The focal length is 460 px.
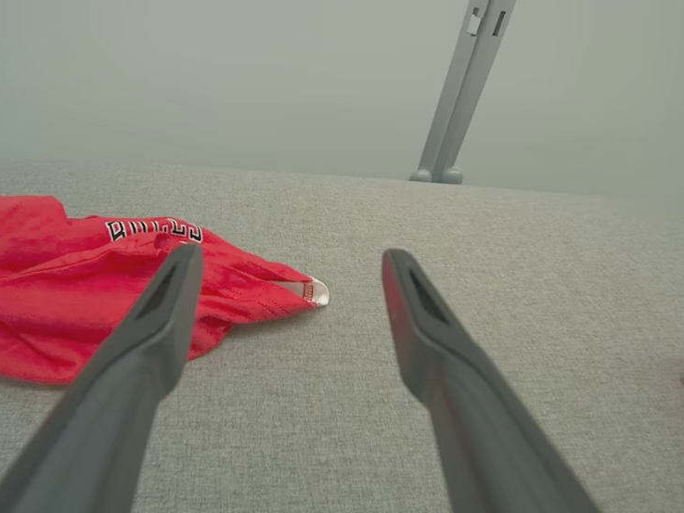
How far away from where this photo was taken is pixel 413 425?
241mm

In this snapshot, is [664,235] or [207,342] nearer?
[207,342]

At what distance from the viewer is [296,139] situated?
2.271 feet

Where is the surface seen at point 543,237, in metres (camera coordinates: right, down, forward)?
(0.169, -0.016, 0.414)

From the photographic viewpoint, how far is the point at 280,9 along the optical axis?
0.567 m

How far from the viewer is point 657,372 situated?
30.8 cm

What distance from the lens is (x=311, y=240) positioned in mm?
347

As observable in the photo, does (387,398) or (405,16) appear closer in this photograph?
(387,398)

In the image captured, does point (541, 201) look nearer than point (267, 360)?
No

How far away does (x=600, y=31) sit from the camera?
2.396 feet

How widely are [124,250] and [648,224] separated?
0.481m

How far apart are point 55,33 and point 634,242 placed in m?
0.661

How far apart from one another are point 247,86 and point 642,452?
0.572 m

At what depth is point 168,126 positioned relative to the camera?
0.614m

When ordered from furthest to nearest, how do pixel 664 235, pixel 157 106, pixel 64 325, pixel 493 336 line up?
pixel 157 106 → pixel 664 235 → pixel 493 336 → pixel 64 325

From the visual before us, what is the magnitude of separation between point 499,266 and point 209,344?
231 millimetres

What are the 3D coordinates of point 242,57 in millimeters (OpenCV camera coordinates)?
(-134, -268, 590)

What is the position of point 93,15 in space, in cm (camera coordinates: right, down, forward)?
(-29.8, -29.2, 49.6)

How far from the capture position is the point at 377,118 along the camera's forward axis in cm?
71.3

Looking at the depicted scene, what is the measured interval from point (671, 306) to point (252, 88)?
1.717 feet

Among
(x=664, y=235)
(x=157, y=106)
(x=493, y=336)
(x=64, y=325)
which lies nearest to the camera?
(x=64, y=325)

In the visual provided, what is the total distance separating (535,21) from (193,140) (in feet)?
1.785

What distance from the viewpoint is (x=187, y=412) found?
216mm
